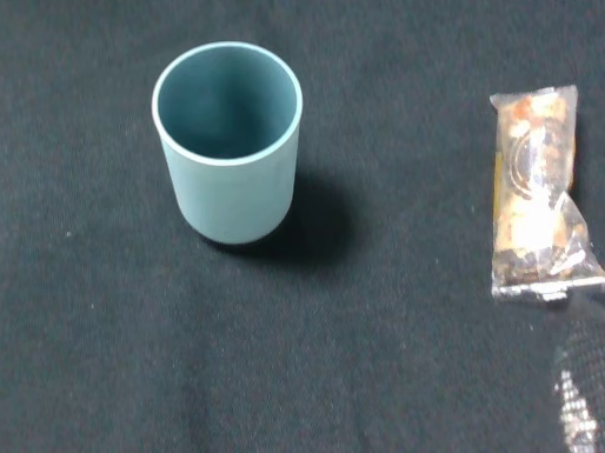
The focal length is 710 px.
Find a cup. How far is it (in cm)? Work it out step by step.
Location: (226, 100)
Edge pixels: (227, 41), (227, 244)
Size in pixels = 244 - 41 = 203 px
Real size ≈ 11.1 cm
Distance = focal length * real size / size in pixels = 710 * 11.1 / 203 = 38.8 cm
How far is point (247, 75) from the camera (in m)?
0.361
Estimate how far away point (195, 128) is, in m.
0.388
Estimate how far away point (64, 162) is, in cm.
43.4
